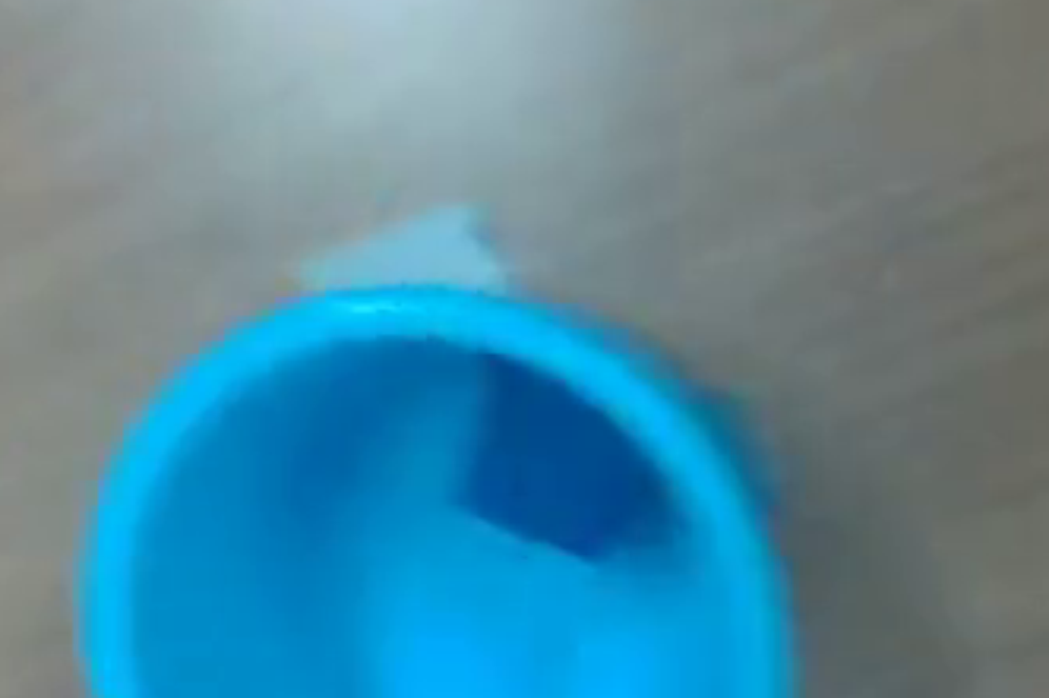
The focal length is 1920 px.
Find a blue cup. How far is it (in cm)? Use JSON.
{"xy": [434, 649], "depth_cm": 33.7}
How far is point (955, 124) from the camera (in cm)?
30.7
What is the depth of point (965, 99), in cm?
30.6
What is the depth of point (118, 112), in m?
0.335
